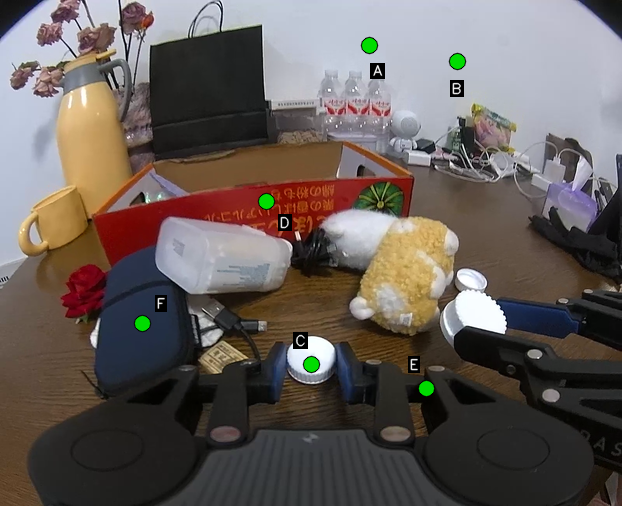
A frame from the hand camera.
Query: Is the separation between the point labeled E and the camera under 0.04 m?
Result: No
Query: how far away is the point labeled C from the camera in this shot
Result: The point labeled C lies at roughly 0.145 m from the camera.
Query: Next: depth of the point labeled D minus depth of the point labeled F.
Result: Relative to the camera, the point labeled D is deeper than the point labeled F by 0.095 m.
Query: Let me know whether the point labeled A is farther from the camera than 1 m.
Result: No
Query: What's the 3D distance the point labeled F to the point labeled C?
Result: A string stretched from the point labeled F to the point labeled C would measure 0.108 m.
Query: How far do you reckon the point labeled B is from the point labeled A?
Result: As the crow flies, the point labeled B to the point labeled A is 0.290 m.
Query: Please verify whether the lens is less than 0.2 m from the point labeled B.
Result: No
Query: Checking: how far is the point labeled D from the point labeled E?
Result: Going straight from the point labeled D to the point labeled E covers 0.212 m.
